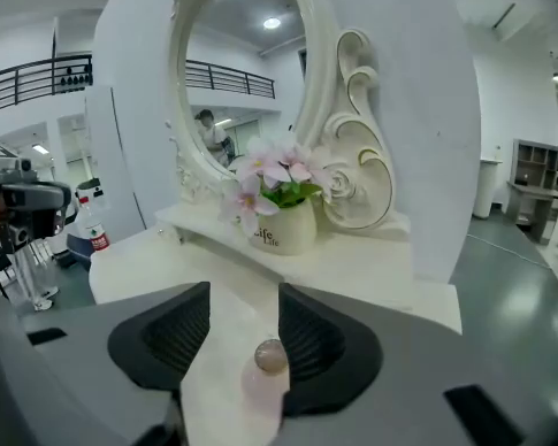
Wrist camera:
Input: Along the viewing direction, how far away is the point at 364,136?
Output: The point at 364,136 sits about 23.2 cm away.
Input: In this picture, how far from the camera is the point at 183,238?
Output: Maybe 51.1 cm.
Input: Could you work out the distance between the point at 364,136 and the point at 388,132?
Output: 3.8 cm or so.
